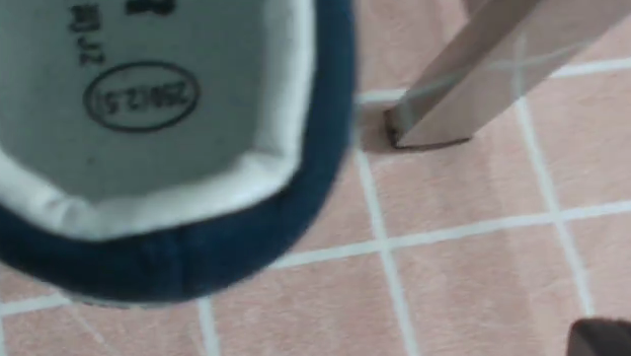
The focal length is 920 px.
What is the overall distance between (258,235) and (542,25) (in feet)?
0.277

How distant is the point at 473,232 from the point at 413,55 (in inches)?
1.95

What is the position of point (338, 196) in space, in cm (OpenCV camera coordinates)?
(0.6, 0.5, 23.1)

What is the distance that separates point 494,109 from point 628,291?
7.0 centimetres

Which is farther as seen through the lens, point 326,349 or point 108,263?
point 326,349

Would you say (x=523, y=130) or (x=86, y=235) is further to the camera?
(x=523, y=130)

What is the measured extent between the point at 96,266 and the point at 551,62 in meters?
0.113

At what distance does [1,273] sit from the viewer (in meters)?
0.210

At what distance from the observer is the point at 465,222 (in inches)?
9.25

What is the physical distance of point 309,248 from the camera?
0.226 meters

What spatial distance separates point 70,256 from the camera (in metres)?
0.082

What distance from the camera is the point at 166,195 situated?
3.30 inches

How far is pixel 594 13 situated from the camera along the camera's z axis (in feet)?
0.484

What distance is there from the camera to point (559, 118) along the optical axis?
9.77 inches

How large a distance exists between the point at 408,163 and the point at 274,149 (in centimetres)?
15.3

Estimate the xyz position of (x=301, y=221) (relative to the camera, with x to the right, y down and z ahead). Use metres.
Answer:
(-0.001, 0.004, 0.088)

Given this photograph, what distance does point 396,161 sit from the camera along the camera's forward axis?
0.236 meters

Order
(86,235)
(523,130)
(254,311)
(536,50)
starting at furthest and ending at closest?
(523,130) > (254,311) > (536,50) > (86,235)

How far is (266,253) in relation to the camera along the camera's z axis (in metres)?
0.086

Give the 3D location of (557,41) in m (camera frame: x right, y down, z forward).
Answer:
(0.041, -0.023, 0.160)

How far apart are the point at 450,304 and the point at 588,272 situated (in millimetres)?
38

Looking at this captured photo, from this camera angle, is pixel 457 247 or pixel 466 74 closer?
pixel 466 74

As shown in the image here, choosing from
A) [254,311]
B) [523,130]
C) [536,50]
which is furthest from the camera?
[523,130]
